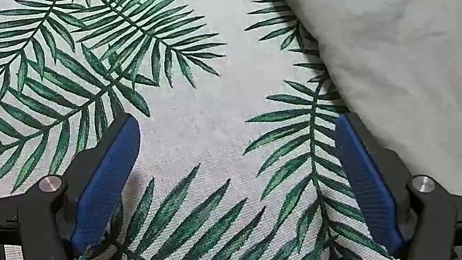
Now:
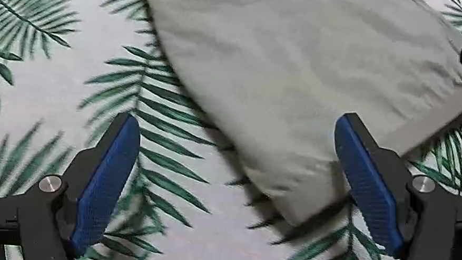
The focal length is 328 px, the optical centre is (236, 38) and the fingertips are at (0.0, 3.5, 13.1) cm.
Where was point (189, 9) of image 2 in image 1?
[354, 45]
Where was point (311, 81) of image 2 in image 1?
out of view
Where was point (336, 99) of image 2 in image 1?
out of view
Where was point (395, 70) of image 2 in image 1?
out of view
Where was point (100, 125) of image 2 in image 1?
[276, 173]
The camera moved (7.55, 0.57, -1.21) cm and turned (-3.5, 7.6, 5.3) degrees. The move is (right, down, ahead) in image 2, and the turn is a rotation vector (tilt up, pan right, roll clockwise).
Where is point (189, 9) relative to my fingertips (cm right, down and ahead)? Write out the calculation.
Same point in image 1: (354, 45)
Lens distortion: small
Corrected for the turn = (354, 45) rotated by (3.5, -7.6, -5.3) degrees = (306, 16)
Disparity in x = 306 - 189 = 117 px
Pixels from centre = 306 - 236 = 70 px
Depth = (focal length × move right - pixels from centre × move ahead) / disparity = (328 × 7.55 - 70 × (-1.21)) / 117 = (2476.4 - (-84.7)) / 117 = 2561.1 / 117 = 21.9 cm
Right of the camera = (x - centre x) × depth / focal length = (189 - 236) × 21.9 / 328 = -3.1 cm
Down from the camera = (y - centre y) × depth / focal length = (9 - 38) × 21.9 / 328 = -1.9 cm
From the fingertips = (right, down, depth) - fingertips = (-3.1, -1.9, 21.9) - (0.0, 3.5, 13.1) = (-3.1, -5.4, 8.8) cm
Between the fingers? no
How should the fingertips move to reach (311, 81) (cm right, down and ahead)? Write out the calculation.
Same point in image 1: out of view, so can't triangulate
Estimated depth ≈ 18.6 cm
Right of the camera ≈ 4.4 cm
Down from the camera ≈ 2.5 cm
From the fingertips = (right, down, depth) - fingertips = (4.4, 2.5, 18.6) - (0.0, 3.5, 13.1) = (4.4, -1.0, 5.5) cm
Between the fingers? no
